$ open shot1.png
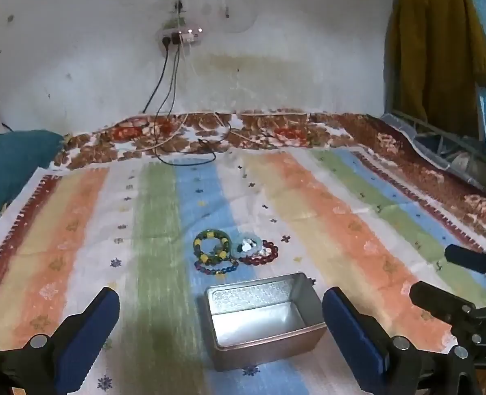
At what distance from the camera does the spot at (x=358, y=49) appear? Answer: The depth is 43 inches.
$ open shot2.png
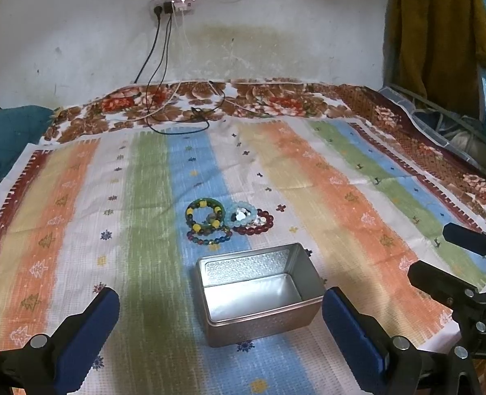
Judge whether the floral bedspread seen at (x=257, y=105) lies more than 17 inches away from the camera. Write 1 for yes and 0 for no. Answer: 1
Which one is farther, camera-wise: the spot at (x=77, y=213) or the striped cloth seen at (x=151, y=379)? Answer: The spot at (x=77, y=213) is deeper.
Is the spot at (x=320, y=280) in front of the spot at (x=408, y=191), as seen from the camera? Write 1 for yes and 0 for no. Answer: 1
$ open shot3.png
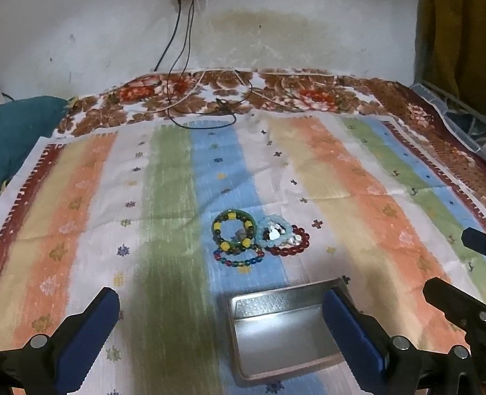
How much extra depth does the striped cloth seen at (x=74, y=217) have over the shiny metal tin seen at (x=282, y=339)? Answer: Approximately 5 inches.
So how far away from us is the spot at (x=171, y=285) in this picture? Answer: 13 inches, roughly.
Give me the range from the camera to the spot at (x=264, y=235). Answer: About 16 inches from the camera.
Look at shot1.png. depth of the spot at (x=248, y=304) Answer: Maybe 13 inches.
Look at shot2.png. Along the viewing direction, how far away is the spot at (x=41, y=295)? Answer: Depth: 11 inches.
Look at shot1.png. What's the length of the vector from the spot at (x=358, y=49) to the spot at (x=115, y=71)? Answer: approx 48 inches
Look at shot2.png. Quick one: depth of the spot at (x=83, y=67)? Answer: 31 inches, roughly.
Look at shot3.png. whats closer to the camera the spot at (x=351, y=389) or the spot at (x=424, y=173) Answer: The spot at (x=351, y=389) is closer to the camera.
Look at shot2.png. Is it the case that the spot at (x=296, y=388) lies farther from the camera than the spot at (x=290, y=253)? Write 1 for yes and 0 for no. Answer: 0
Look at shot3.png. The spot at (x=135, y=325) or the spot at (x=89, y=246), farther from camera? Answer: Looks like the spot at (x=89, y=246).
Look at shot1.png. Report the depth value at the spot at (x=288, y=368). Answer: The depth is 10 inches.
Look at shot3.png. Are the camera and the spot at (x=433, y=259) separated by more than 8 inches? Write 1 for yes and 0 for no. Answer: 1
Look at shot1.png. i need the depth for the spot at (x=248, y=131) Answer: The spot at (x=248, y=131) sits about 40 inches away.
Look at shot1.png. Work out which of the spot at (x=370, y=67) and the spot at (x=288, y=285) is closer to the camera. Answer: The spot at (x=288, y=285) is the nearer one.
